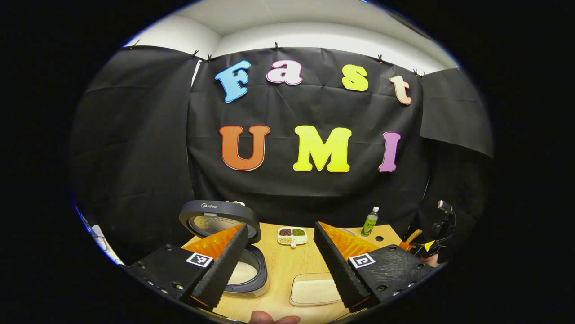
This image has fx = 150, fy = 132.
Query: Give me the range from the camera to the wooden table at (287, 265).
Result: 42.8 cm
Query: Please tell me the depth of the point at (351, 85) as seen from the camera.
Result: 68.0 cm
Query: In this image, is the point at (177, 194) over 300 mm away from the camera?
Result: Yes
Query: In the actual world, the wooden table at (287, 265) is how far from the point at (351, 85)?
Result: 108.6 cm
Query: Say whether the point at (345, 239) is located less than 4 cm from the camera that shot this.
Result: No
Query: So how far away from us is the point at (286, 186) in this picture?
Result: 82.2 cm
